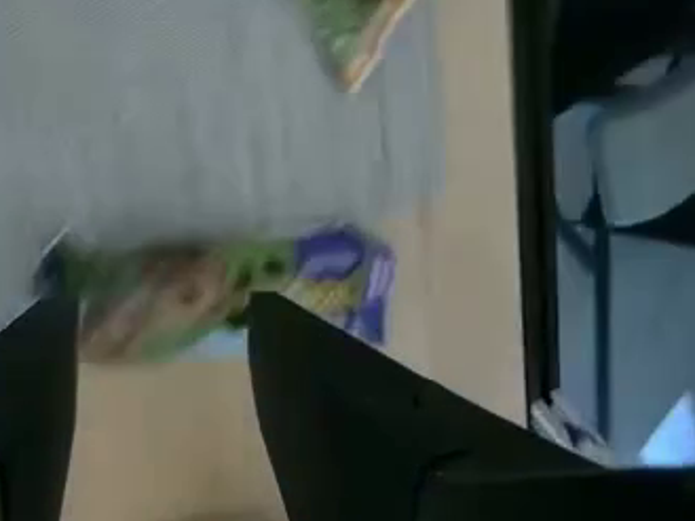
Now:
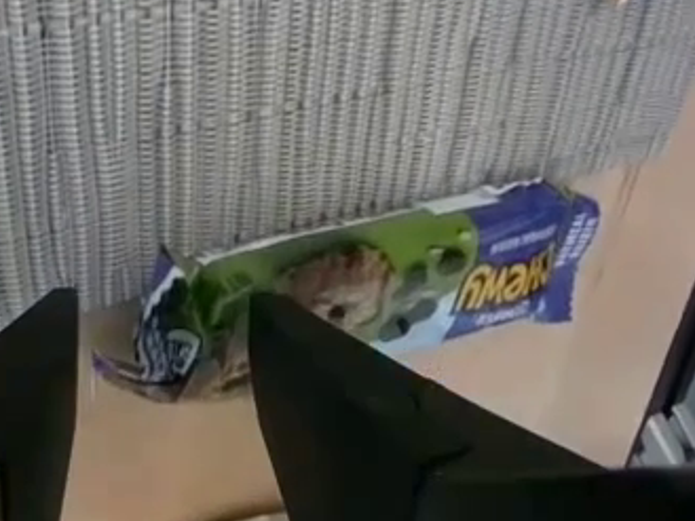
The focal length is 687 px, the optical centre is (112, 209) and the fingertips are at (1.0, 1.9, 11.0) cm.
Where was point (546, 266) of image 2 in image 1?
[355, 293]
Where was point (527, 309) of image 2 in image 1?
[341, 320]
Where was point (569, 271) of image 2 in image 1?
[378, 303]
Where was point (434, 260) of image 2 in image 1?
[259, 263]
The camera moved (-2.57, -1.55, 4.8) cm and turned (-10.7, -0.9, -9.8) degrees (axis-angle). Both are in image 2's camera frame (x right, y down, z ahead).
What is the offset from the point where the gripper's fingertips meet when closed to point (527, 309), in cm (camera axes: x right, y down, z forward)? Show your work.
Match in image 1: (341, 320)
Lens distortion: small
With the camera's turn undone = (341, 320) rotated by (10.7, 0.9, 9.8) degrees = (338, 229)
Shift in x = 338 - 527 = -189 px
Pixels from centre = 338 - 112 = 226 px
Depth = (focal length × move right - pixels from centre × move ahead) / shift = (687 × (-2.57) - 226 × 4.8) / (-189) = (-1765.59 - 1084.8) / (-189) = -2850.39 / (-189) = 15.1 cm
Right of the camera = (x - centre x) × depth / focal length = (527 - 112) × 15.1 / 687 = 9.1 cm
Down from the camera = (y - centre y) × depth / focal length = (309 - 209) × 15.1 / 687 = 2.2 cm
Offset = (right, down, depth) - fingertips = (9.1, 2.2, 15.1) - (1.0, 1.9, 11.0) = (8.1, 0.3, 4.1) cm
Would the fingertips close on that exact spot? no
